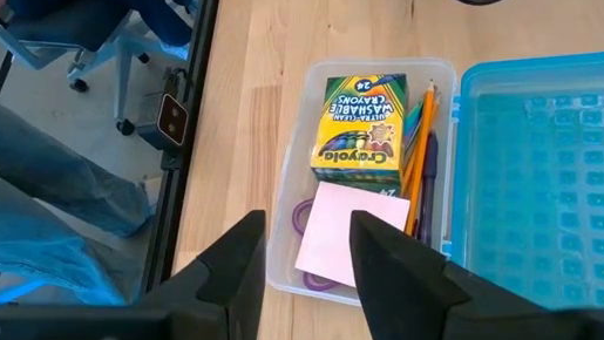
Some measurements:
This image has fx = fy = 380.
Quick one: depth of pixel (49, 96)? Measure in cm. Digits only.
153.1

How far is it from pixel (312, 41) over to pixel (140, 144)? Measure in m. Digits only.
1.093

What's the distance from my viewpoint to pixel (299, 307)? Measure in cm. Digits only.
31.6

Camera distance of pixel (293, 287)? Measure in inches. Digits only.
12.5

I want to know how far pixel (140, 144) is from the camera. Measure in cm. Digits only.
133.1

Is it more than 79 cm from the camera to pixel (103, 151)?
Yes.

